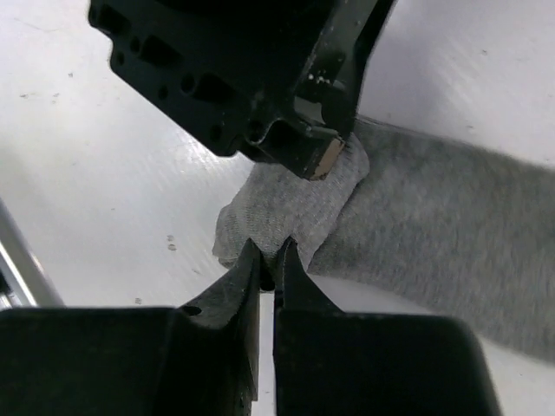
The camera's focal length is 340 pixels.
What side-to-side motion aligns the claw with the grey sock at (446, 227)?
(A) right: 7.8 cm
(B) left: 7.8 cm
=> (A)
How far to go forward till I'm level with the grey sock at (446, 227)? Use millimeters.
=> 10 mm
